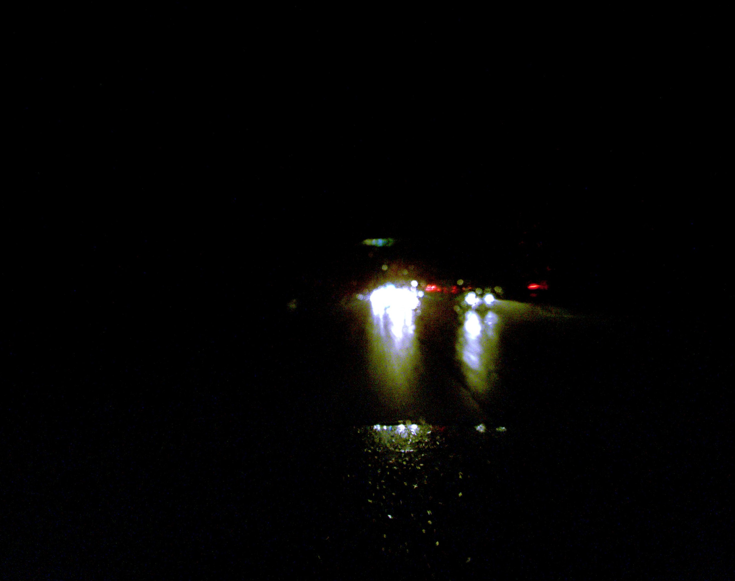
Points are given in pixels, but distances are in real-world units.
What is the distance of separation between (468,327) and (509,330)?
1703 millimetres

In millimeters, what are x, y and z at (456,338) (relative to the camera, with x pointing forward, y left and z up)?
(8515, -2898, -1488)

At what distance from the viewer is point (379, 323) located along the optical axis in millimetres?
12930

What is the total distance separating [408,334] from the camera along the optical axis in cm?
961

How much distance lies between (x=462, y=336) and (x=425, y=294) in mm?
49442

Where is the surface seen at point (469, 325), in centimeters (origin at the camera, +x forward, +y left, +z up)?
(1122, -435, -141)

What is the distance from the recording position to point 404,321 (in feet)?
43.1

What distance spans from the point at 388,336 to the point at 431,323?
3.67m

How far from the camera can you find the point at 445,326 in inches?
446

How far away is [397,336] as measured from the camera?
935 centimetres

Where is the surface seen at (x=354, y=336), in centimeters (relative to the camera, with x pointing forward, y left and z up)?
(935, 54, -157)

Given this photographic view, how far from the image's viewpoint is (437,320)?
13.5m

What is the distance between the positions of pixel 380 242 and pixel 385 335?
12180 millimetres

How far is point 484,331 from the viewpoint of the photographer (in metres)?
9.62

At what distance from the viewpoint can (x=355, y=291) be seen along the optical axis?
57905mm

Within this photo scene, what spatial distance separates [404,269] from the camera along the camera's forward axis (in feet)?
9.36
